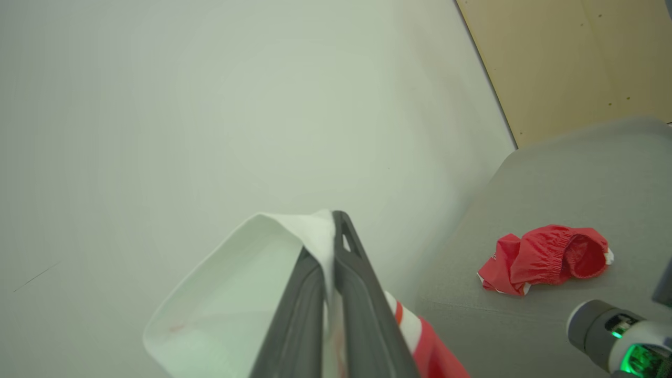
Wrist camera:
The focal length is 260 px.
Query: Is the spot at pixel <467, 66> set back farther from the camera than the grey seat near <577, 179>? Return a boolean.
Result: true
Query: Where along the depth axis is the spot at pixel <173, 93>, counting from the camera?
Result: roughly 55.4 centimetres
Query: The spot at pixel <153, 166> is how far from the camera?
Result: roughly 52.1 centimetres
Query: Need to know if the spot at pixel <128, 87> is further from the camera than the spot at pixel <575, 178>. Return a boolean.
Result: false
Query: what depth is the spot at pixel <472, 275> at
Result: roughly 63.0 centimetres
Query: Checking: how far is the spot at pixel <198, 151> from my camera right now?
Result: roughly 57.6 centimetres
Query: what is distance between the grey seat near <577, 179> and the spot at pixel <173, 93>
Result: roughly 112.3 centimetres
